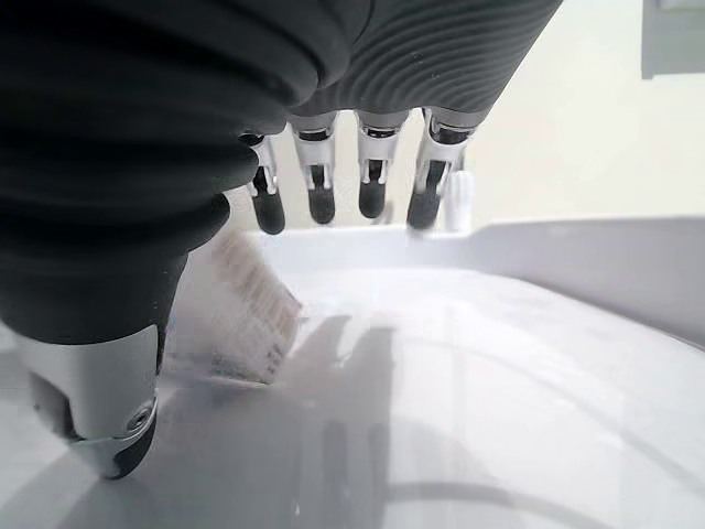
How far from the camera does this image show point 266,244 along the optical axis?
1.356 feet

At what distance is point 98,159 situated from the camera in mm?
47

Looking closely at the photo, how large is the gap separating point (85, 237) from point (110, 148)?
0.57 inches

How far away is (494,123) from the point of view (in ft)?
1.76

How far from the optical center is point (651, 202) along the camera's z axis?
530 millimetres

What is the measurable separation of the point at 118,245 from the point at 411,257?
34.8 cm

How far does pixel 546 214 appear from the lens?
55.5 cm

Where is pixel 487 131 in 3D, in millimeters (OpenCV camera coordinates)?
(222, -214, 540)

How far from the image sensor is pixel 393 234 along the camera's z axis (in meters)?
0.39

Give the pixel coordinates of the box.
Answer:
(243, 317)

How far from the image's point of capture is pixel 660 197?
52.7 centimetres

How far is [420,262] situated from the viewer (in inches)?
14.87

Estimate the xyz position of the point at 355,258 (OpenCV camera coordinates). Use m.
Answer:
(0.008, -0.009, 0.396)
